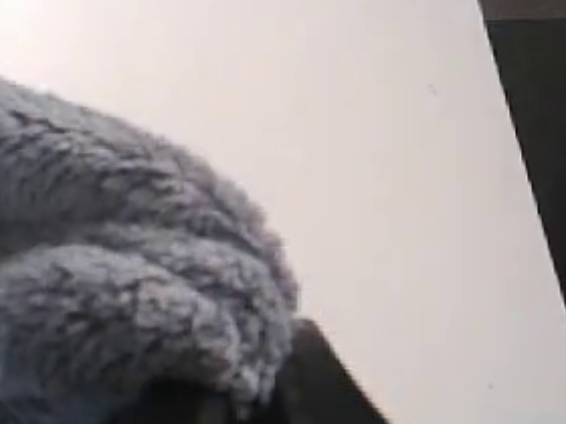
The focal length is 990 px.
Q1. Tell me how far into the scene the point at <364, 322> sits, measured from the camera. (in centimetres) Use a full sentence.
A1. The range from the camera to the point at <364, 322> is 54.3 centimeters.

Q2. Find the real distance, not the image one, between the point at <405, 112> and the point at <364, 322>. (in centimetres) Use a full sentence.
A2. As the crow flies, the point at <405, 112> to the point at <364, 322> is 13.6 centimeters.

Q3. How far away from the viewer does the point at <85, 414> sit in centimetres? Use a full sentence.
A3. Measured from the camera, the point at <85, 414> is 9.8 centimeters away.

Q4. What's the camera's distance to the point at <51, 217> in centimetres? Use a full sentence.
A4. In camera coordinates, the point at <51, 217> has a depth of 10.1 centimeters.

